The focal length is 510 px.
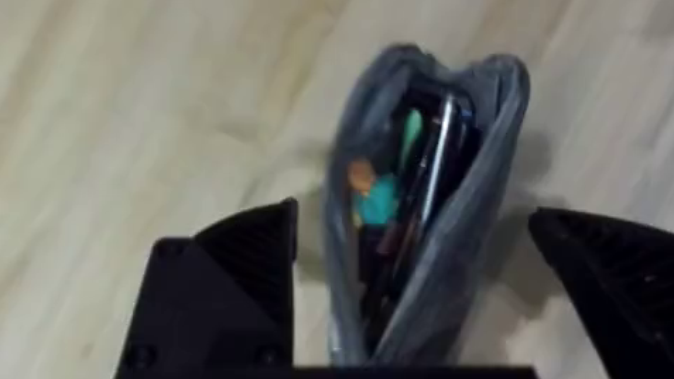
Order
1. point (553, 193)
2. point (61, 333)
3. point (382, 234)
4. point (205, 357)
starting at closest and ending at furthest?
point (205, 357), point (382, 234), point (553, 193), point (61, 333)

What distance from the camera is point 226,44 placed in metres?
0.398

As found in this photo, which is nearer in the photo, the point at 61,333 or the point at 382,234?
the point at 382,234

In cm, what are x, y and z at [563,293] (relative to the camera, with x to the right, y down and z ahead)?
(15.0, 6.9, 35.5)

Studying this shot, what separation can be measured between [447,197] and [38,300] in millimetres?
326

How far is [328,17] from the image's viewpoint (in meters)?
0.391

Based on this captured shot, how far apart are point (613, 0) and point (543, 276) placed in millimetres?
196

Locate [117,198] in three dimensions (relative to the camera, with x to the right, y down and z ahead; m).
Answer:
(-0.174, 0.007, 0.397)

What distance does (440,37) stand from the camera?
0.380 metres

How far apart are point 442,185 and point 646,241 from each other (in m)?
0.156

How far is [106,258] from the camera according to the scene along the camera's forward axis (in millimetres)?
393

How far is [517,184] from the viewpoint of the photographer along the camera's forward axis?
36.6cm

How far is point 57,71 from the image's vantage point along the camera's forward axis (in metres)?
0.413

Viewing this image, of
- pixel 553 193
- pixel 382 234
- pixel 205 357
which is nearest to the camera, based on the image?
pixel 205 357

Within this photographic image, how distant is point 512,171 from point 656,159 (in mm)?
91

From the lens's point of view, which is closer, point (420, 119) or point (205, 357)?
point (205, 357)

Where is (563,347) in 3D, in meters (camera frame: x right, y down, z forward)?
(0.148, 0.104, 0.352)

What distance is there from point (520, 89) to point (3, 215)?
1.315 feet

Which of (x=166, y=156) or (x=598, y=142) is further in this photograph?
(x=166, y=156)

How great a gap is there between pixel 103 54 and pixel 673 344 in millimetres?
415

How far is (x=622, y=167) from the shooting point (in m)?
0.360

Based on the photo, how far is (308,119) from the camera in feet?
1.263

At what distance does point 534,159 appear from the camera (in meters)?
0.366
